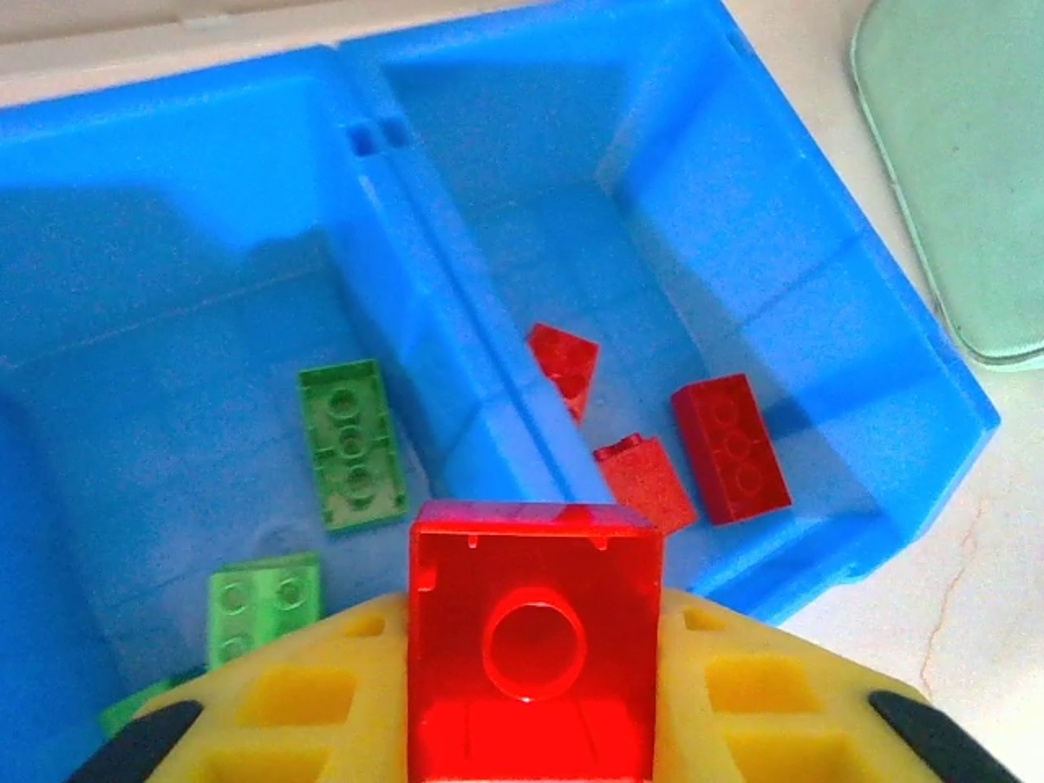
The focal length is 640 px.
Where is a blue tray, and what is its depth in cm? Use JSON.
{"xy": [596, 170], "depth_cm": 32.7}
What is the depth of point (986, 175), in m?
0.336
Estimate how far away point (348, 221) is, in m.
0.213
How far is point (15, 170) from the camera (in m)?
0.169
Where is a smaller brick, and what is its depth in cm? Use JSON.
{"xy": [637, 465], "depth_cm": 26.0}
